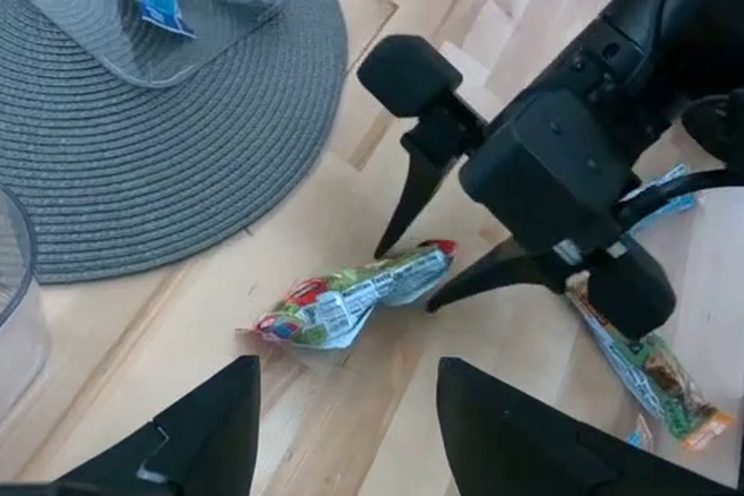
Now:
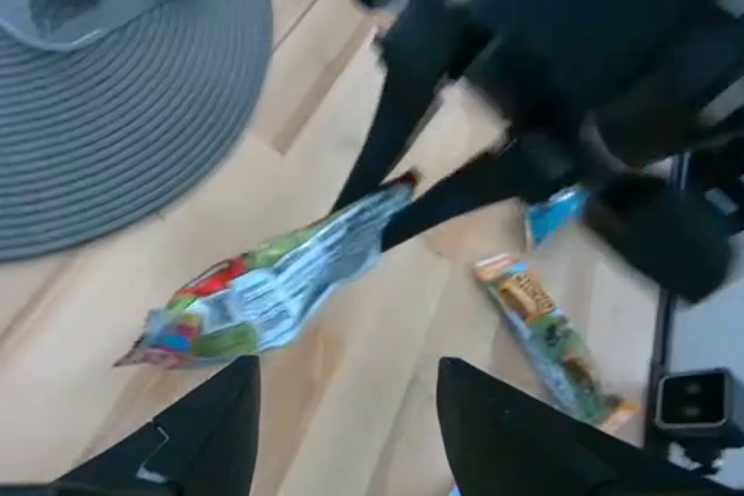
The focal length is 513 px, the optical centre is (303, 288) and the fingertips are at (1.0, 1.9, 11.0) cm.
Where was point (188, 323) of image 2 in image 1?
[295, 322]
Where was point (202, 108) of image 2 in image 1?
[284, 131]
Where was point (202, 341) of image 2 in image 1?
[300, 335]
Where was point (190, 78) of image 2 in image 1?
[272, 103]
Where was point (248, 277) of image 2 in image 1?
[326, 295]
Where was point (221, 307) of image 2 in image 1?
[312, 313]
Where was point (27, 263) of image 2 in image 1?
[138, 277]
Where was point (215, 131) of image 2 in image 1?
[296, 152]
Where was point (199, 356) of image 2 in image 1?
[298, 343]
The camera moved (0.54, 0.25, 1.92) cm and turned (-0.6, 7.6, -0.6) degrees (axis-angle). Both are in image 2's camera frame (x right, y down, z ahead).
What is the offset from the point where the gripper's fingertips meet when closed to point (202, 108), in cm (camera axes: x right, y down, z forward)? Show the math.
In image 1: (284, 131)
Lens distortion: small
Without the rotation = (284, 131) rotated by (0.6, -7.6, 0.6) degrees = (217, 122)
Parallax in x = 217 - 202 = 15 px
Pixels from centre = 217 - 303 = -86 px
Depth = (focal length · move right - pixels from centre · move ahead) / parallax = (513 · 0.54 - (-86) · 1.92) / 15 = (277.02 - (-165.12)) / 15 = 442.14 / 15 = 29.5 cm
Right of the camera = (x - centre x) · depth / focal length = (202 - 303) · 29.5 / 513 = -5.8 cm
Down from the camera = (y - centre y) · depth / focal length = (108 - 288) · 29.5 / 513 = -10.4 cm
From the fingertips = (right, down, depth) - fingertips = (-5.8, -10.4, 29.5) - (1.0, 1.9, 11.0) = (-6.8, -12.3, 18.5) cm
Would the fingertips close on that exact spot? no
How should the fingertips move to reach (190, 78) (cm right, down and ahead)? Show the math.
In image 1: (272, 103)
Lens distortion: small
Without the rotation = (272, 103) rotated by (0.6, -7.6, 0.6) degrees = (205, 93)
Parallax in x = 205 - 190 = 15 px
Pixels from centre = 205 - 303 = -98 px
Depth = (focal length · move right - pixels from centre · move ahead) / parallax = (513 · 0.54 - (-98) · 1.92) / 15 = (277.02 - (-188.16)) / 15 = 465.18 / 15 = 31.0 cm
Right of the camera = (x - centre x) · depth / focal length = (190 - 303) · 31.0 / 513 = -6.8 cm
Down from the camera = (y - centre y) · depth / focal length = (78 - 288) · 31.0 / 513 = -12.7 cm
From the fingertips = (right, down, depth) - fingertips = (-6.8, -12.7, 31.0) - (1.0, 1.9, 11.0) = (-7.8, -14.6, 20.0) cm
Would the fingertips close on that exact spot? no
